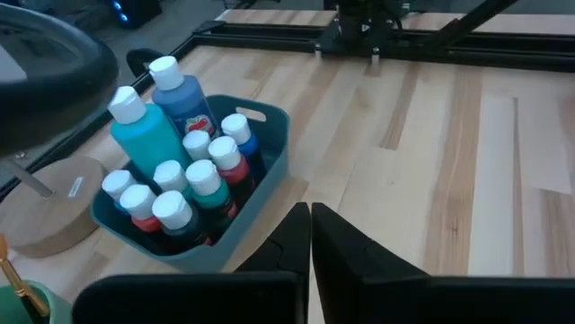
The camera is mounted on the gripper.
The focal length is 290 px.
Could you estimate how much farther the spot at (x=370, y=40) is from the camera than the spot at (x=357, y=245)? Approx. 44.5 cm
Determine the additional camera distance of the spot at (x=297, y=148) over the spot at (x=500, y=292). Approx. 37.1 cm
distance from camera to the spot at (x=470, y=248)? Approx. 27.9 cm
How far into the scene is the spot at (x=427, y=221), counting from the camera? Approx. 30.5 cm
The spot at (x=470, y=248) from the spot at (x=500, y=292), distance? Approx. 29.3 cm
Roughly how far is the spot at (x=370, y=40) from the spot at (x=427, y=221) in the actual scene? Approx. 35.3 cm
depth from camera for the spot at (x=218, y=142) Approx. 28.4 cm
